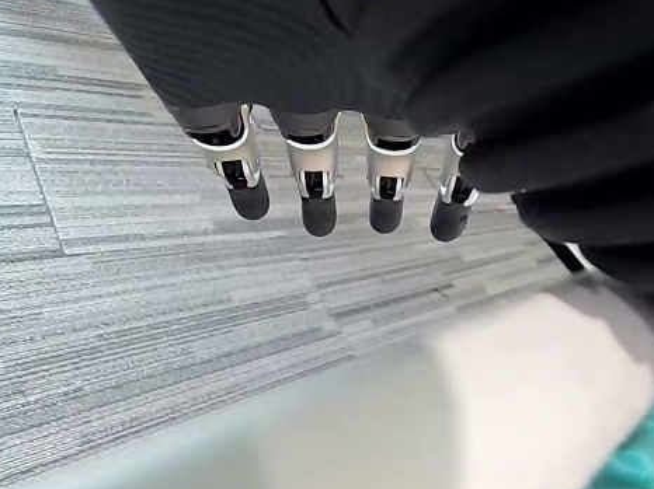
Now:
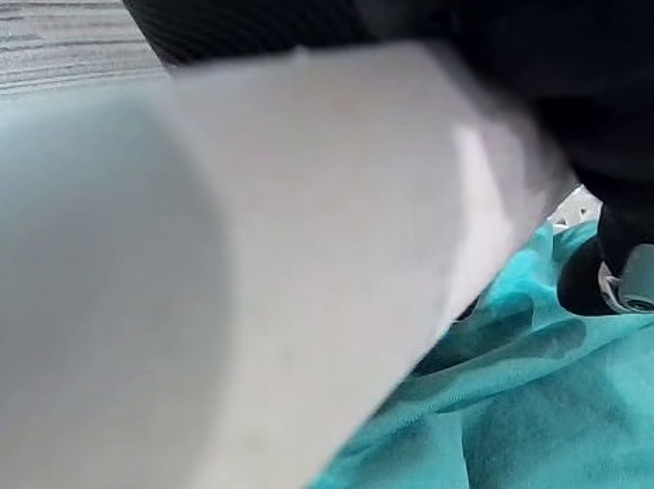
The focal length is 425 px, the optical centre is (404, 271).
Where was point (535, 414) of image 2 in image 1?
out of view
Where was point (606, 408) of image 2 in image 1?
out of view
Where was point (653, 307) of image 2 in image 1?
on the gripper
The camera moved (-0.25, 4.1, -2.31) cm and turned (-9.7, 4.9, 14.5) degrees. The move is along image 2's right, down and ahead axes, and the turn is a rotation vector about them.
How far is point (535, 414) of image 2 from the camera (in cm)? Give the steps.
Same point in image 1: out of view, so can't triangulate
Depth ≈ 12.4 cm
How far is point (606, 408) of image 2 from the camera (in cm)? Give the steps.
Same point in image 1: out of view, so can't triangulate
Depth ≈ 12.3 cm
